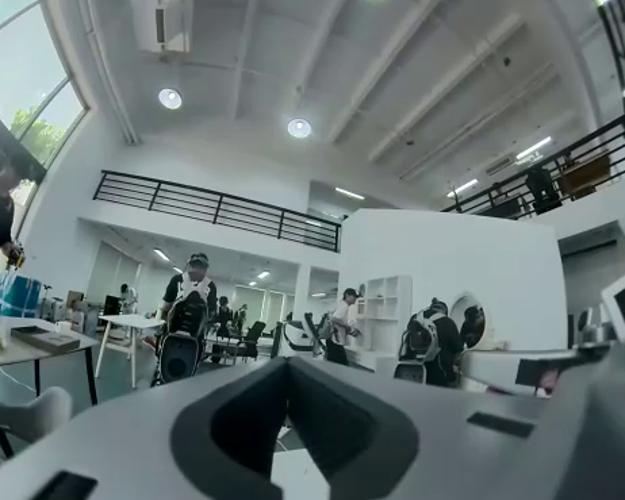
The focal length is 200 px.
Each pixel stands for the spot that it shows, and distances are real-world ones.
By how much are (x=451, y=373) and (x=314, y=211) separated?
593.5cm

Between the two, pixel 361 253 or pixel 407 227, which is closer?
pixel 407 227

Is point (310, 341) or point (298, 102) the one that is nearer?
point (310, 341)

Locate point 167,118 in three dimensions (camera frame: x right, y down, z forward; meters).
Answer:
(-3.837, -3.716, 4.199)

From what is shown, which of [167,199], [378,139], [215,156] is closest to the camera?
[167,199]

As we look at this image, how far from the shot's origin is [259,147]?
4.983m

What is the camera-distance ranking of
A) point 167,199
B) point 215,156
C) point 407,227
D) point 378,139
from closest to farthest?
point 407,227
point 167,199
point 215,156
point 378,139

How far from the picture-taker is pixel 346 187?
576.7 centimetres

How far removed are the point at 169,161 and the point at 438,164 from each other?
7567 millimetres

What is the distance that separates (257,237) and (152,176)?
2.940 m

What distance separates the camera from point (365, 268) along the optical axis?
3.860 metres

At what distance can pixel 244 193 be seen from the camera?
4524 mm

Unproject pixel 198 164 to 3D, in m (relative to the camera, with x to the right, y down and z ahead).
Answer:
(-2.687, -2.116, 4.241)

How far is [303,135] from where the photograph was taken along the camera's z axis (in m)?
4.149

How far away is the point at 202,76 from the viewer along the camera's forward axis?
3.503 meters

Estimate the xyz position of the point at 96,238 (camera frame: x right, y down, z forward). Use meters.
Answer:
(-5.247, -0.346, 3.395)

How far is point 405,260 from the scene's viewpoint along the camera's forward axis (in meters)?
3.044

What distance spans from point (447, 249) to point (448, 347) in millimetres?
1380

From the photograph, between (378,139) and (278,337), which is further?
(378,139)

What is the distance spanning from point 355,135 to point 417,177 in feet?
8.593

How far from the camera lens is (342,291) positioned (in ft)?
14.370

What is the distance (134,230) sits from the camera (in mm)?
3271

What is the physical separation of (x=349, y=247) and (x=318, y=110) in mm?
3694
